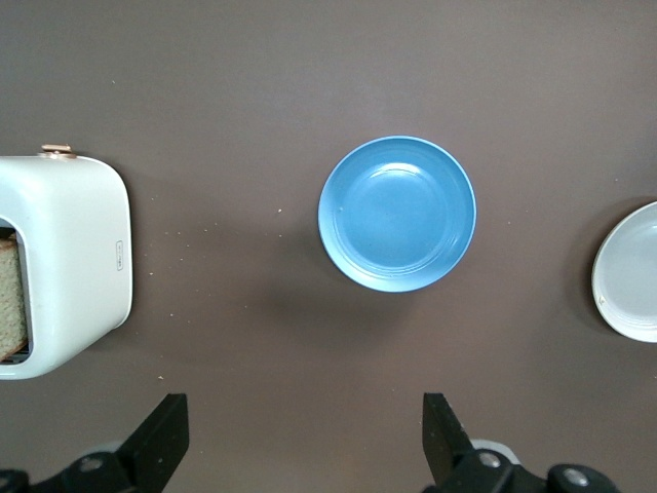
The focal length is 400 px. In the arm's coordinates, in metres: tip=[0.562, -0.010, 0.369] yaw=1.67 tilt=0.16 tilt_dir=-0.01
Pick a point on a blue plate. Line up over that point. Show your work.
Blue plate: pixel (397, 214)
Spot straight below the gripper: (328, 230)
Offset right in the image ≈ 0.090 m
Offset up in the image ≈ 0.017 m
Image right, in the arm's axes = (cos(yaw), sin(yaw)) = (cos(1.67), sin(1.67)) = (-0.099, 0.995)
Image up, in the arm's axes = (-sin(yaw), cos(yaw)) = (-0.995, -0.099)
Move = offset right × image right + offset up × image up = 0.090 × (-0.099, 0.995) + 0.017 × (-0.995, -0.099) = (-0.026, 0.088) m
New position = tip + move = (0.562, -0.010) + (-0.026, 0.088) = (0.536, 0.078) m
Distance to move = √((-0.026)² + 0.088²) = 0.092 m
Lined up before moving (within 0.02 m)? 0.092 ≥ 0.02, so no
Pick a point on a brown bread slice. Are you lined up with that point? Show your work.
Brown bread slice: pixel (8, 299)
Spot straight below the gripper: (328, 230)
Offset right in the image ≈ -0.302 m
Offset up in the image ≈ -0.031 m
Image right, in the arm's axes = (cos(yaw), sin(yaw)) = (cos(1.67), sin(1.67)) = (-0.099, 0.995)
Image up, in the arm's axes = (-sin(yaw), cos(yaw)) = (-0.995, -0.099)
Move = offset right × image right + offset up × image up = -0.302 × (-0.099, 0.995) + (-0.031) × (-0.995, -0.099) = (0.061, -0.297) m
New position = tip + move = (0.562, -0.010) + (0.061, -0.297) = (0.623, -0.307) m
Distance to move = √(0.061² + (-0.297)²) = 0.303 m
Lined up (within 0.02 m)? 0.303 ≥ 0.02, so no
